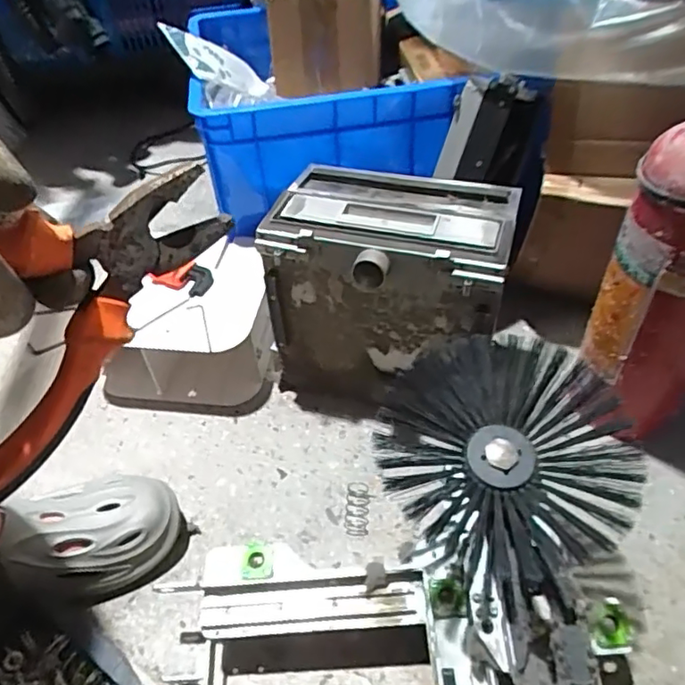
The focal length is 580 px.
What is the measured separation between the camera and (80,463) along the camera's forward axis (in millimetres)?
742

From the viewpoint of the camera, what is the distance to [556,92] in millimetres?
679

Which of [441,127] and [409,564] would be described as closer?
[409,564]

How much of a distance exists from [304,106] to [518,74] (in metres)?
0.271

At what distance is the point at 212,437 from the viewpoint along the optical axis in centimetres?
76.5

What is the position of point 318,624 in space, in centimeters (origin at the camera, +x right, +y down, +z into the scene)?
(-2.2, 26.0, 53.1)

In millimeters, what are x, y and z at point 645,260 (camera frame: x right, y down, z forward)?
(301, -81, 573)

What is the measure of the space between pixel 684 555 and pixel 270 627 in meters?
0.444

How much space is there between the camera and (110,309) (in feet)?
0.635

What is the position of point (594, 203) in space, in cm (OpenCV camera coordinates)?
(30.2, -16.6, 69.2)

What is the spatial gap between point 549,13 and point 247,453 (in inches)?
24.81

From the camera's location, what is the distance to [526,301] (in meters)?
0.862

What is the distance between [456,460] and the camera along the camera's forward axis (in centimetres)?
52.3

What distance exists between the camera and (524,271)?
0.827 metres

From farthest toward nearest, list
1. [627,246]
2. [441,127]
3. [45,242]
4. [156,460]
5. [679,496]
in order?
[441,127] → [156,460] → [679,496] → [627,246] → [45,242]

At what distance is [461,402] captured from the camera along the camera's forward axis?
1.785 feet

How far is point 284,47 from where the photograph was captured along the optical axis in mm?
923

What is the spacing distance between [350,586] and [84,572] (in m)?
0.276

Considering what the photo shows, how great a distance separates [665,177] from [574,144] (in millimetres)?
185

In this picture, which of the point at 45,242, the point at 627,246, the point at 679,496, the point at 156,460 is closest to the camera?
the point at 45,242

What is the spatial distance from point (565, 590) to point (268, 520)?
1.134 feet

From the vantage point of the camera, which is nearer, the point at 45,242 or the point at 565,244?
the point at 45,242
